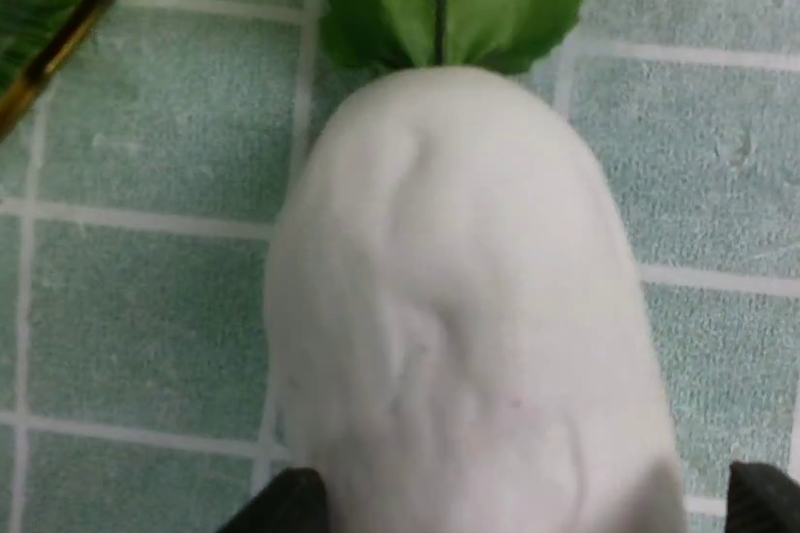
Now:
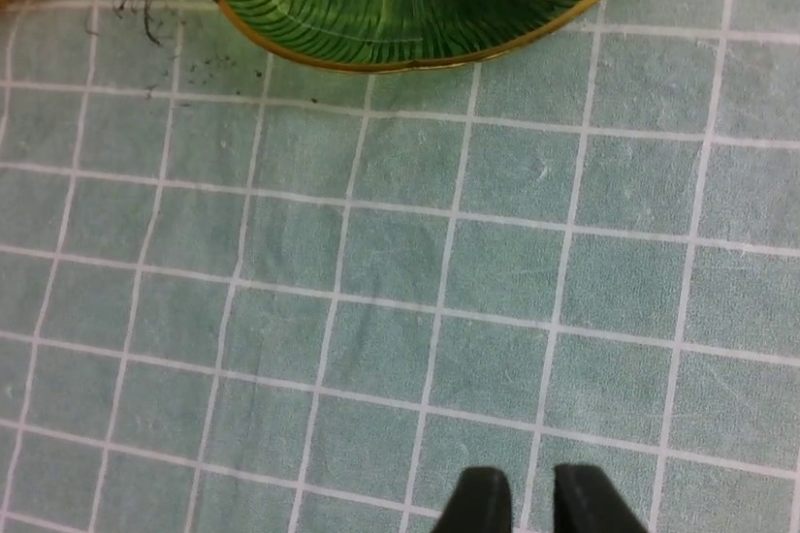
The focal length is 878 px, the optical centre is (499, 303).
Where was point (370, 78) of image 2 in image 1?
out of view
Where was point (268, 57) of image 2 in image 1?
out of view
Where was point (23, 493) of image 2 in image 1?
out of view
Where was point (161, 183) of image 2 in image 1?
out of view
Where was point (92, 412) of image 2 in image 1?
out of view
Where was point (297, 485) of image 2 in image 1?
out of view
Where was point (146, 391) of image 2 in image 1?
out of view
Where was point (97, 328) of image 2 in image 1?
out of view
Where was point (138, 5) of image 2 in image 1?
out of view
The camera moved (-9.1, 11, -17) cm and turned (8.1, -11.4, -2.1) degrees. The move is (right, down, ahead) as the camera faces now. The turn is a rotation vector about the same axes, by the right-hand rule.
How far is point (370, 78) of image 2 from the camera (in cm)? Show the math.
In image 1: out of view, so can't triangulate
Estimated depth ≈ 38.0 cm
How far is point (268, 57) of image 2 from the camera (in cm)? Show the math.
In image 1: out of view, so can't triangulate
Estimated depth ≈ 39.4 cm
